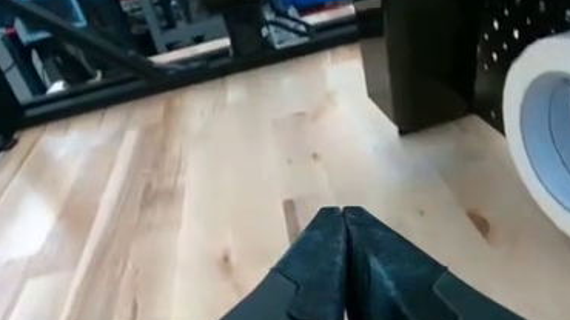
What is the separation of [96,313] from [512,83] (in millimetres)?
323

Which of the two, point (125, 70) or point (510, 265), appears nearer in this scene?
point (510, 265)

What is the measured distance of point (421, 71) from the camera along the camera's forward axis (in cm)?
40.1

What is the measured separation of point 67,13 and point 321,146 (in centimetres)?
226.5

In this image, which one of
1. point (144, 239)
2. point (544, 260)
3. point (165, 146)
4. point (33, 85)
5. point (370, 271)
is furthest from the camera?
point (33, 85)

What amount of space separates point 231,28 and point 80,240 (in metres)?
0.365

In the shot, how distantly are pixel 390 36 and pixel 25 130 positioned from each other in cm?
55.8

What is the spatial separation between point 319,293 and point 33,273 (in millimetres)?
427

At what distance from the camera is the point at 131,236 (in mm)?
442

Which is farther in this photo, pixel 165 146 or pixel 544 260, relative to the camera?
pixel 165 146

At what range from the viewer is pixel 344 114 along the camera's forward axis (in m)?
0.537

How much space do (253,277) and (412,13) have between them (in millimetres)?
227

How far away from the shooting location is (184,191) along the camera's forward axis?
0.482m

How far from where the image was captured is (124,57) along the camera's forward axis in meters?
0.694

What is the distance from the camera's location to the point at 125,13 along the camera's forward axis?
2.622 m

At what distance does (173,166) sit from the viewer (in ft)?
1.731

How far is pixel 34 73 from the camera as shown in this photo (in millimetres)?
2547

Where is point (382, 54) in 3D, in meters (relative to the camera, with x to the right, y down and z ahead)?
(0.080, -0.086, 0.404)

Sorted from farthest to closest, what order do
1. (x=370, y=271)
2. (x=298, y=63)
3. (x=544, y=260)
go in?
(x=298, y=63), (x=544, y=260), (x=370, y=271)

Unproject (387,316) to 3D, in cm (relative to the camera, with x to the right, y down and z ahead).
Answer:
(1.5, 2.2, 7.2)

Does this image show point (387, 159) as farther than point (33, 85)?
No

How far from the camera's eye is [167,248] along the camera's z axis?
16.37 inches

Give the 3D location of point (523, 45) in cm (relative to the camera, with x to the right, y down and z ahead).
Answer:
(16.6, -8.0, 34.1)
